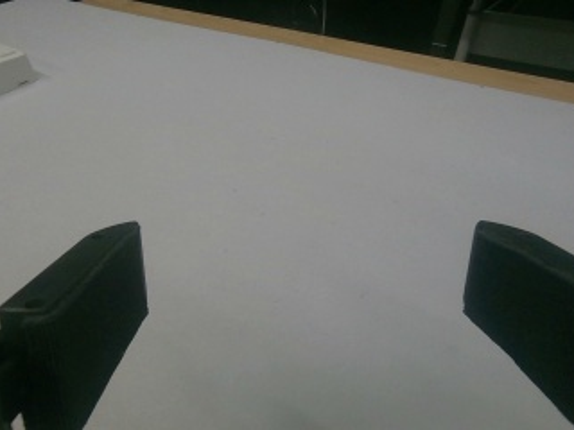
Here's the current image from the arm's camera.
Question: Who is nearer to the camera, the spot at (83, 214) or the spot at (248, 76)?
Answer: The spot at (83, 214) is in front.

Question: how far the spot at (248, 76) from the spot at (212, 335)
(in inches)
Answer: Straight line: 10.3 in.

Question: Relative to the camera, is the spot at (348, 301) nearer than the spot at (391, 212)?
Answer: yes

